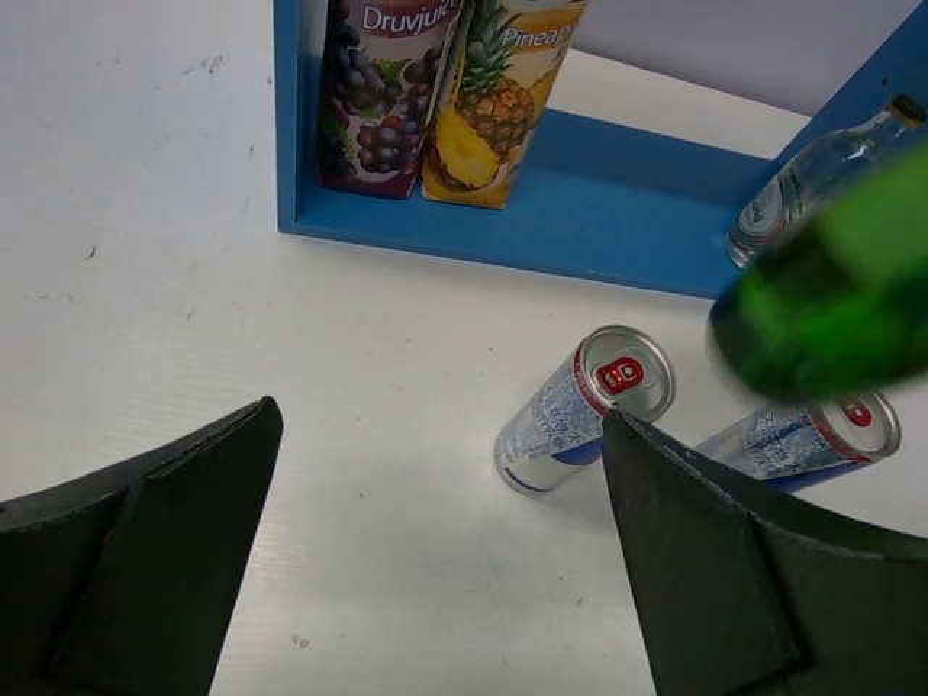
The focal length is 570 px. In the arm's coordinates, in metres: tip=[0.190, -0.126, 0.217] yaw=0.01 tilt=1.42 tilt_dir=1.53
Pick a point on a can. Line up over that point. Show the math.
Can: pixel (616, 369)
Spot straight below the gripper: (347, 561)
Gap right in the picture ≈ 0.106 m
Gap up in the picture ≈ 0.072 m
Picture right, in the arm's axes = (cos(yaw), sin(yaw)) = (cos(0.01), sin(0.01)) = (1.000, 0.010)
Picture up, in the arm's axes = (-sin(yaw), cos(yaw)) = (-0.010, 1.000)
Move = gap right × picture right + gap up × picture up = 0.106 × (1.000, 0.010) + 0.072 × (-0.010, 1.000) = (0.105, 0.073) m
Goal = tip + move = (0.190, -0.126) + (0.105, 0.073) = (0.295, -0.053) m
Distance to move = √(0.105² + 0.073²) = 0.128 m
Lined up before the move (within 0.02 m)? 0.128 ≥ 0.02, so no
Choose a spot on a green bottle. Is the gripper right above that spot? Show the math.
Green bottle: pixel (822, 319)
Spot straight below the gripper: (347, 561)
Gap right in the picture ≈ 0.139 m
Gap up in the picture ≈ 0.053 m
Picture right, in the arm's axes = (cos(yaw), sin(yaw)) = (cos(0.01), sin(0.01)) = (1.000, 0.010)
Picture up, in the arm's axes = (-sin(yaw), cos(yaw)) = (-0.010, 1.000)
Move = gap right × picture right + gap up × picture up = 0.139 × (1.000, 0.010) + 0.053 × (-0.010, 1.000) = (0.138, 0.054) m
Goal = tip + move = (0.190, -0.126) + (0.138, 0.054) = (0.328, -0.072) m
Distance to move = √(0.138² + 0.054²) = 0.148 m
Lined up (within 0.02 m)? 0.148 ≥ 0.02, so no
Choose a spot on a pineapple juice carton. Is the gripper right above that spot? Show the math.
Pineapple juice carton: pixel (511, 50)
Spot straight below the gripper: (347, 561)
Gap right in the picture ≈ 0.050 m
Gap up in the picture ≈ 0.271 m
Picture right, in the arm's axes = (cos(yaw), sin(yaw)) = (cos(0.01), sin(0.01)) = (1.000, 0.010)
Picture up, in the arm's axes = (-sin(yaw), cos(yaw)) = (-0.010, 1.000)
Move = gap right × picture right + gap up × picture up = 0.050 × (1.000, 0.010) + 0.271 × (-0.010, 1.000) = (0.047, 0.272) m
Goal = tip + move = (0.190, -0.126) + (0.047, 0.272) = (0.237, 0.146) m
Distance to move = √(0.047² + 0.272²) = 0.276 m
Lined up (within 0.02 m)? 0.276 ≥ 0.02, so no
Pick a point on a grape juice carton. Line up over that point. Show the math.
Grape juice carton: pixel (384, 54)
Spot straight below the gripper: (347, 561)
Gap right in the picture ≈ -0.023 m (as if seen from straight overhead; perspective puts the point's pixel right of the landing spot)
Gap up in the picture ≈ 0.256 m
Picture right, in the arm's axes = (cos(yaw), sin(yaw)) = (cos(0.01), sin(0.01)) = (1.000, 0.010)
Picture up, in the arm's axes = (-sin(yaw), cos(yaw)) = (-0.010, 1.000)
Move = gap right × picture right + gap up × picture up = -0.023 × (1.000, 0.010) + 0.256 × (-0.010, 1.000) = (-0.026, 0.256) m
Goal = tip + move = (0.190, -0.126) + (-0.026, 0.256) = (0.164, 0.130) m
Distance to move = √((-0.026)² + 0.256²) = 0.257 m
Lined up before the move (within 0.02 m)? 0.257 ≥ 0.02, so no
